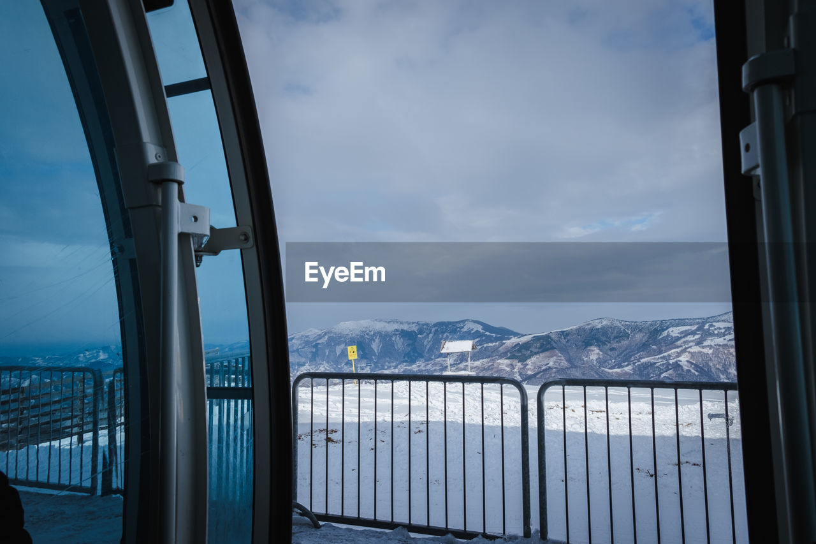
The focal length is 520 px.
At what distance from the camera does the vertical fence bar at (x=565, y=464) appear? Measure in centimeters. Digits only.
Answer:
359.2
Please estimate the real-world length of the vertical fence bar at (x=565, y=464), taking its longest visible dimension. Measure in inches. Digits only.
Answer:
39.8
